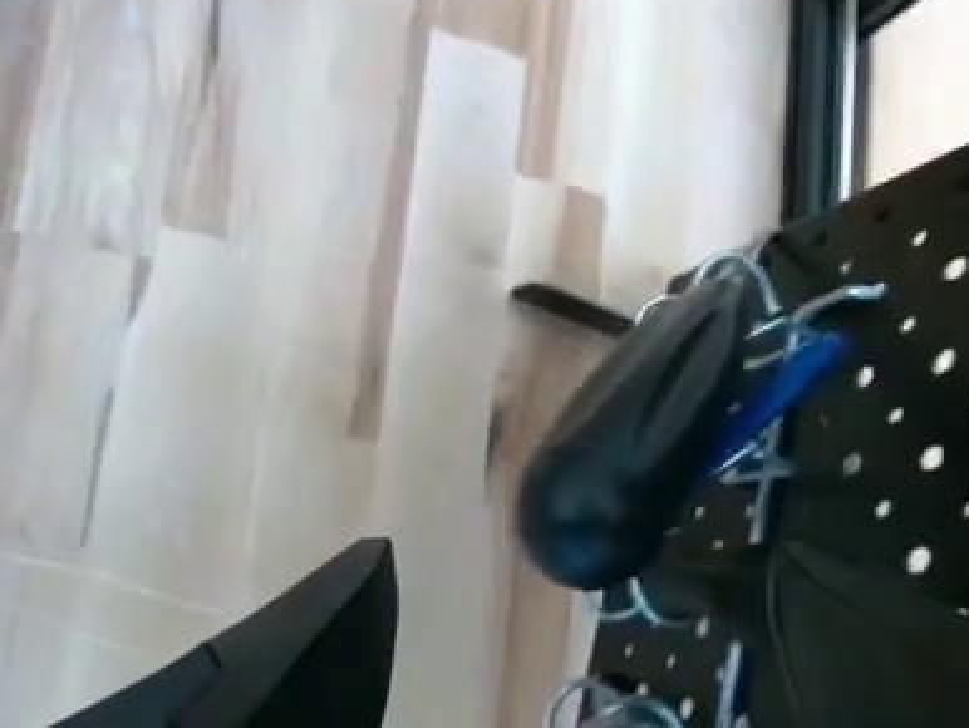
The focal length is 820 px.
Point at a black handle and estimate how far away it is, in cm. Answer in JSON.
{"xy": [628, 438], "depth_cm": 19.6}
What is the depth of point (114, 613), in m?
0.268
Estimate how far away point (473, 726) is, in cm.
31.3
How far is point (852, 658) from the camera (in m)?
0.085
